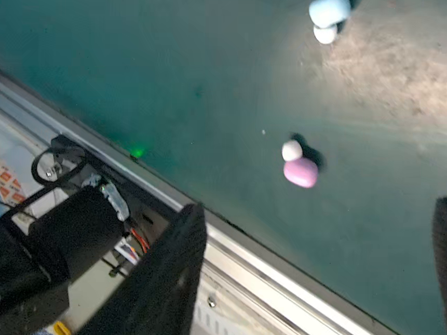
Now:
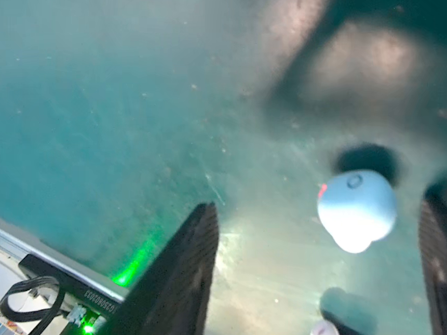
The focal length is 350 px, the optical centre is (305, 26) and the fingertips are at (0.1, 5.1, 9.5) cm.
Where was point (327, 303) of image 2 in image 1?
[299, 124]
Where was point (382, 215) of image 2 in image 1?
[341, 8]
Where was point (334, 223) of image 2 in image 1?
[313, 27]
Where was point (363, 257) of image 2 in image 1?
[327, 72]
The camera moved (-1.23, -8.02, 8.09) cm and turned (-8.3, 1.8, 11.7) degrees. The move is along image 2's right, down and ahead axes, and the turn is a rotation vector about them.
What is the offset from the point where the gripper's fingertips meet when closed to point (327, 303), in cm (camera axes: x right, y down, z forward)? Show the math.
Match in image 1: (299, 124)
Lens distortion: small
With the camera's turn undone = (299, 124) rotated by (8.3, -1.8, -11.7) degrees = (303, 72)
Shift in y = 72 − 303 = -231 px
Pixels from centre = 72 − 26 = 46 px
Depth = (focal length × move down − pixels from centre × move ahead) / shift = (350 × (-8.02) − 46 × 8.09) / (-231) = (-2807 − 372.14) / (-231) = -3179.14 / (-231) = 13.8 cm
Right of the camera ≈ 0.9 cm
Down from the camera ≈ 10.2 cm
Offset = (right, down, depth) − fingertips = (0.9, 10.2, 13.8) − (0.1, 5.1, 9.5) = (0.8, 5.1, 4.3) cm
Is that point where the fingertips would close? no
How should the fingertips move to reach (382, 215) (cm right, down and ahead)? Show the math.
Match in image 1: (341, 8)
Lens distortion: small
With the camera's turn undone = (341, 8) rotated by (8.3, -1.8, -11.7) degrees = (321, -49)
Shift in y = -49 − 215 = -264 px
Pixels from centre = -49 − 26 = -75 px
Depth = (focal length × move down − pixels from centre × move ahead) / shift = (350 × (-8.02) − (-75) × 8.09) / (-264) = (-2807 − (-606.75)) / (-264) = -2200.25 / (-264) = 8.3 cm
Right of the camera ≈ 1.8 cm
Down from the camera ≈ 4.2 cm
Offset = (right, down, depth) − fingertips = (1.8, 4.2, 8.3) − (0.1, 5.1, 9.5) = (1.7, -0.9, -1.2) cm
Is that point where the fingertips would close? maybe
